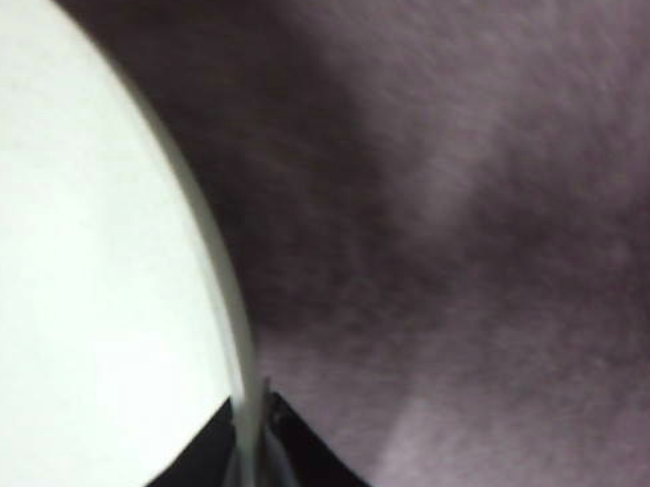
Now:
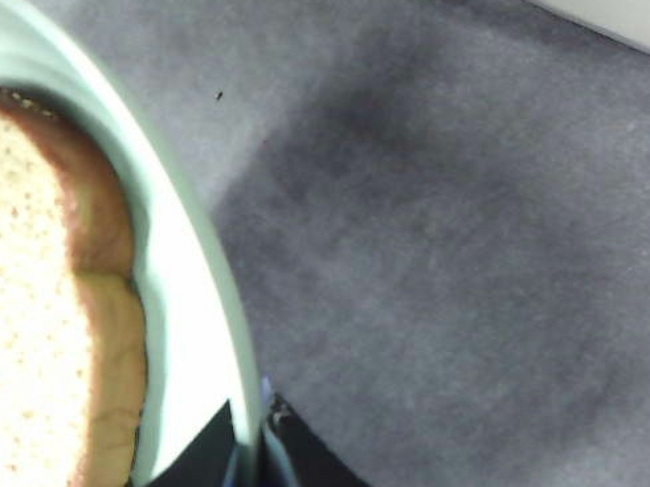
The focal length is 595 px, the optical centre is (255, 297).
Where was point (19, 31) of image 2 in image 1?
out of view
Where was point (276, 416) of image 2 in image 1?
on the gripper
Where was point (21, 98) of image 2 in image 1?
out of view
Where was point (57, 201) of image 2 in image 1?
out of view
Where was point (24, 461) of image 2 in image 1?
out of view
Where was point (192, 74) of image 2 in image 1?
out of view
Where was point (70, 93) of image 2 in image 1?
out of view
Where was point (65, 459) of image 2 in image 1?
out of view
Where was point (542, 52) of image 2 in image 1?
out of view
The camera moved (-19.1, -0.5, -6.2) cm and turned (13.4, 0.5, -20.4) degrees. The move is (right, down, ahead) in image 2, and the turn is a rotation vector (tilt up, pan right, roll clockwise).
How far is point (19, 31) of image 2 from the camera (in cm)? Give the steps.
Same point in image 1: out of view, so can't triangulate
Depth by eye ≈ 14.6 cm
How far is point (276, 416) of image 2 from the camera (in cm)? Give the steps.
Same point in image 1: it moves with the camera, so can't triangulate
Depth by eye ≈ 11.9 cm
